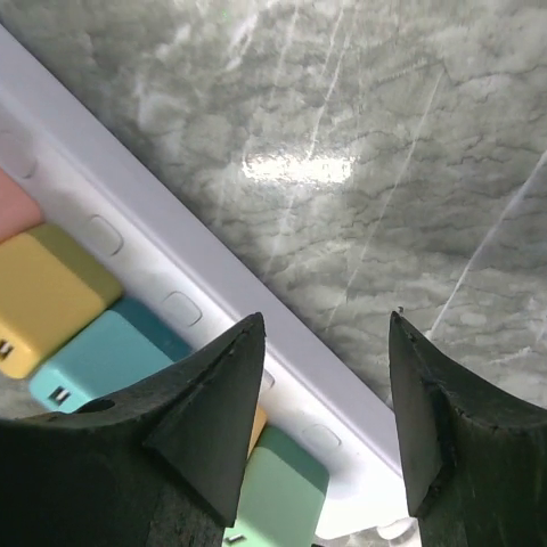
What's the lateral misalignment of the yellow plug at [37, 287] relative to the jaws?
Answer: 101 millimeters to the left
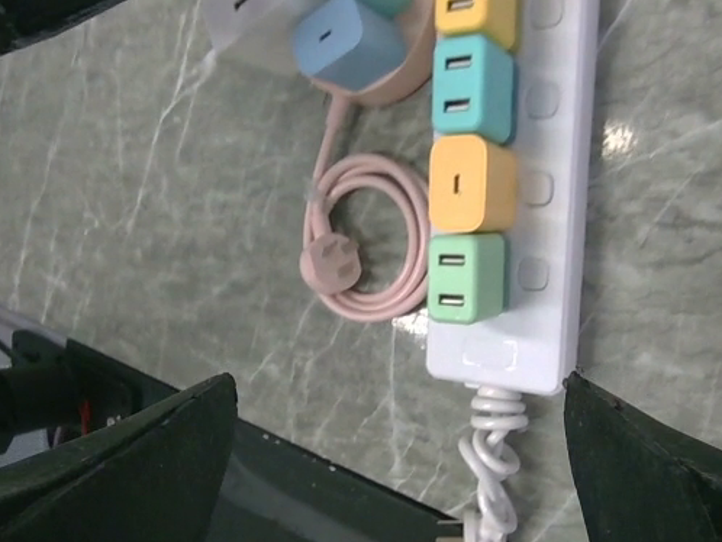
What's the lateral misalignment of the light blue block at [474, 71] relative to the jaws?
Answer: 28 millimeters to the right
